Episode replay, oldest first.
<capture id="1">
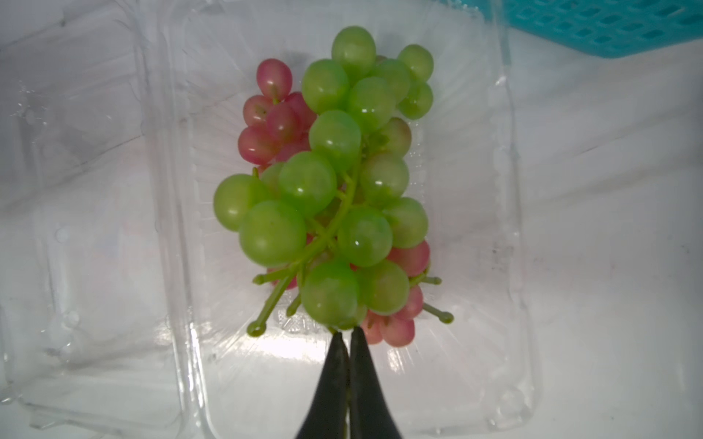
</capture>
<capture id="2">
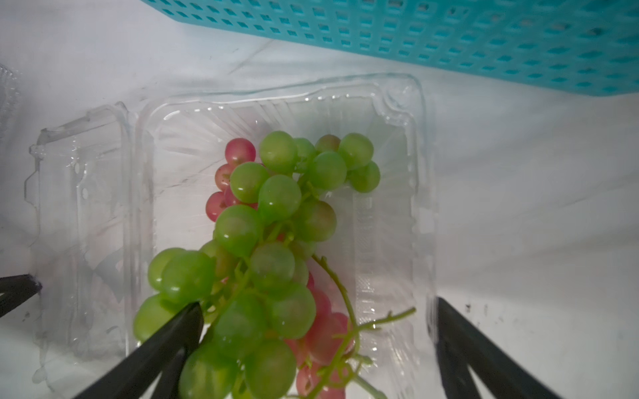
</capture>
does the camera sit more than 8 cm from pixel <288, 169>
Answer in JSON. {"result": true}
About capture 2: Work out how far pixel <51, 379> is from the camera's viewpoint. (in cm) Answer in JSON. {"result_cm": 17.3}
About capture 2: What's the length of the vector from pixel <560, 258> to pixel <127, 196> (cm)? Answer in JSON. {"result_cm": 28.1}
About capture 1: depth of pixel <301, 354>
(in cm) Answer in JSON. {"result_cm": 14.9}
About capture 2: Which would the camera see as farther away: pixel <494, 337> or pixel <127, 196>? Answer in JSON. {"result": "pixel <127, 196>"}
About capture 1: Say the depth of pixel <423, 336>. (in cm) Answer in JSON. {"result_cm": 15.1}
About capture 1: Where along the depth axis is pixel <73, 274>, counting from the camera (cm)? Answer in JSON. {"result_cm": 14.3}
